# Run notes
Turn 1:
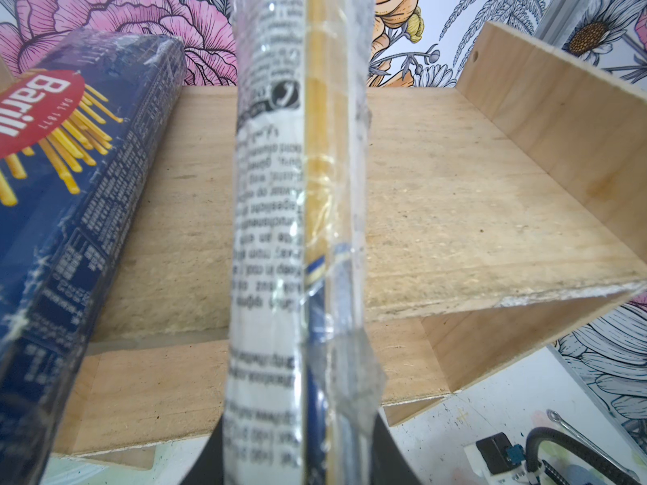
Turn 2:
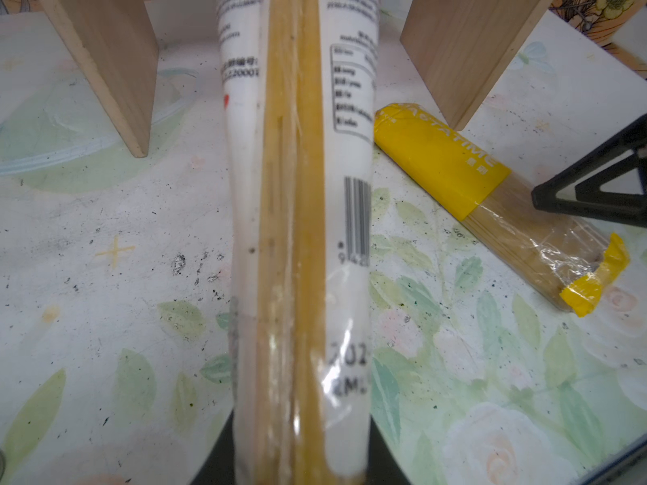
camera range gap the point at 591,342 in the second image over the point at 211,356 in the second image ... 54 mm
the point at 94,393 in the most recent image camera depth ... 189 mm
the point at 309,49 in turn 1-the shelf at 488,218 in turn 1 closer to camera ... the point at 309,49 in turn 1
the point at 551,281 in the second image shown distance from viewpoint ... 268 mm
